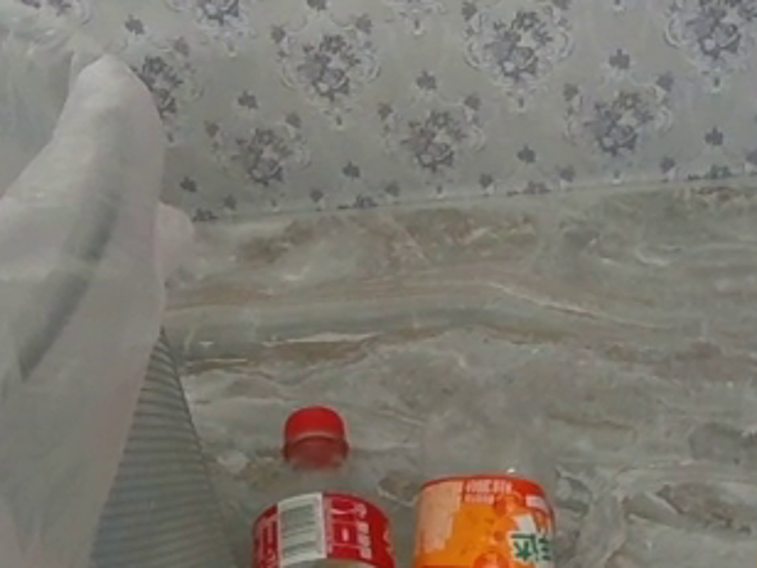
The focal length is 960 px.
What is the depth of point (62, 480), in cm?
20.6
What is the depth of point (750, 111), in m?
0.589
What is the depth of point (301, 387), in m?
0.536
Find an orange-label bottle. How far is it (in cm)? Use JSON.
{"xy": [482, 522], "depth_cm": 39.1}
